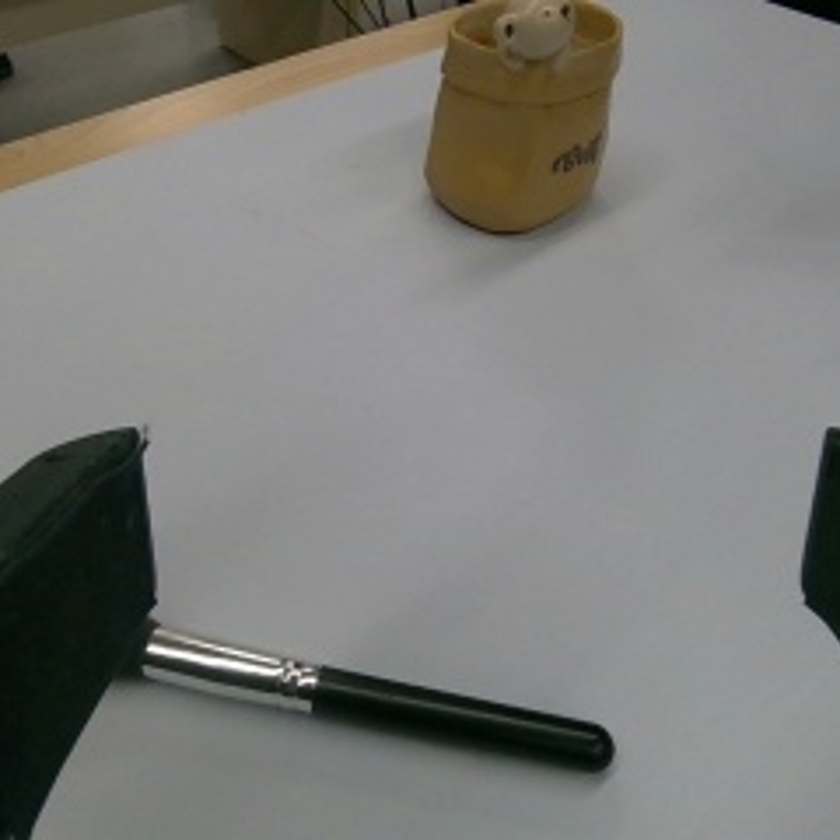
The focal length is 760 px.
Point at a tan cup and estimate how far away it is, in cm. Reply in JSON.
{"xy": [519, 117], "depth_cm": 30.5}
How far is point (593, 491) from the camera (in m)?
0.243
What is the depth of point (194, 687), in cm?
19.5
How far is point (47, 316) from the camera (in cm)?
30.5
